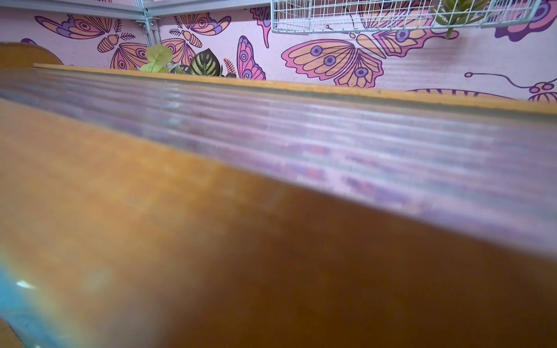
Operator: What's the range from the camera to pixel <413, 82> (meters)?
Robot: 0.368
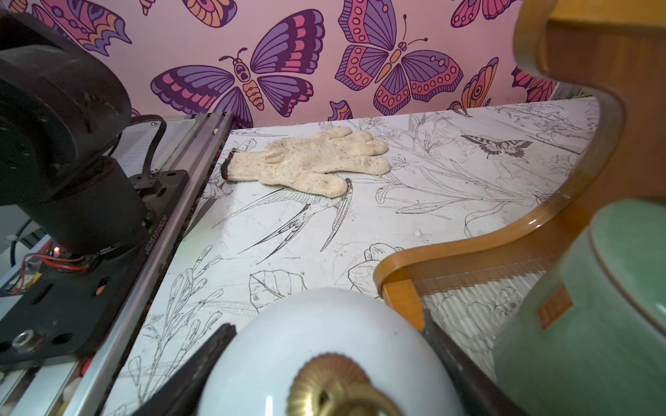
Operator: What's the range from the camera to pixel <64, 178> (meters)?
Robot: 0.152
